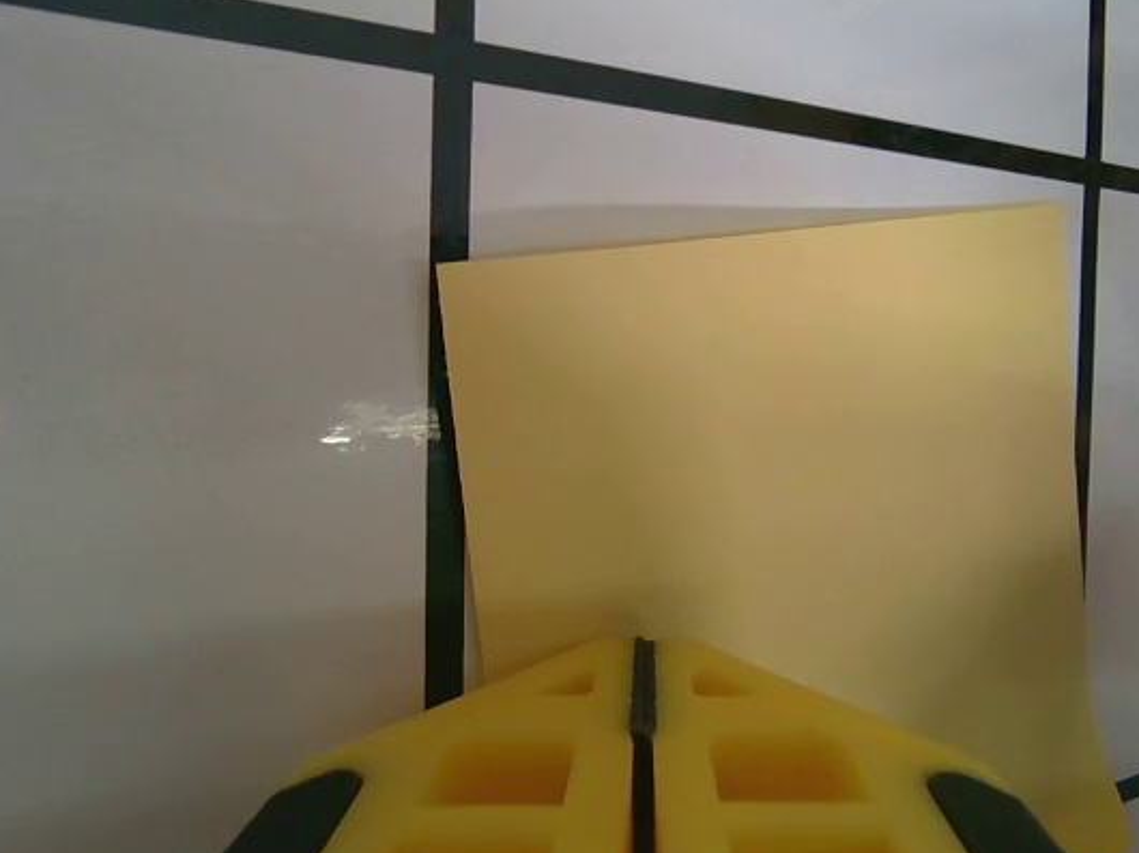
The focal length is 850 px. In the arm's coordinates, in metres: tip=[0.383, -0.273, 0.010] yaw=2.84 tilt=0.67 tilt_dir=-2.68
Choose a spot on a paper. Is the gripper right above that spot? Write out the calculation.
Paper: pixel (787, 452)
Going straight down, the gripper lands at: (634, 673)
Error right in the image ≈ 0.021 m
Error up in the image ≈ 0.024 m
Image right, in the arm's axes = (cos(yaw), sin(yaw)) = (cos(2.84), sin(2.84)) = (-0.955, 0.297)
Image up, in the arm's axes = (-sin(yaw), cos(yaw)) = (-0.297, -0.955)
Move = error right × image right + error up × image up = 0.021 × (-0.955, 0.297) + 0.024 × (-0.297, -0.955) = (-0.027, -0.017) m
Goal = tip + move = (0.383, -0.273) + (-0.027, -0.017) = (0.356, -0.290) m
Distance to move = √((-0.027)² + (-0.017)²) = 0.032 m
Lined up (within 0.02 m)? 0.032 ≥ 0.02, so no
